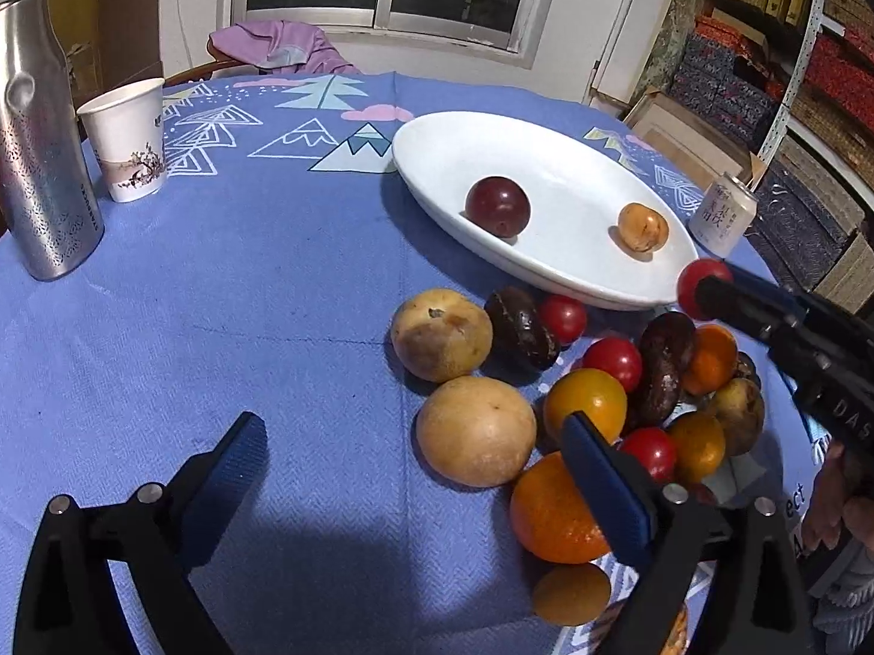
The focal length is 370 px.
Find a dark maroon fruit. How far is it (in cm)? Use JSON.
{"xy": [496, 205], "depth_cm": 20.3}
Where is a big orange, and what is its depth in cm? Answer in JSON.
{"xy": [553, 522], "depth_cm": 9.9}
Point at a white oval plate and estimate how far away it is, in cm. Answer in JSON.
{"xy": [566, 250], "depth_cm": 24.0}
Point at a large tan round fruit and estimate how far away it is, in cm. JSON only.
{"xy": [476, 424], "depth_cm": 12.3}
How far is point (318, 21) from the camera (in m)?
1.021
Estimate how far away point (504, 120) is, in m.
0.330
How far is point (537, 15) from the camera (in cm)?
102.8
